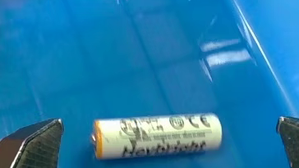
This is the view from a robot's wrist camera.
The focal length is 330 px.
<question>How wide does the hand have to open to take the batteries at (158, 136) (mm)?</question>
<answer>14 mm</answer>
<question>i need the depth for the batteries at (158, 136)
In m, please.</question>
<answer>0.114 m</answer>
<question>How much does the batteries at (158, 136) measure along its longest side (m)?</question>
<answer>0.049 m</answer>
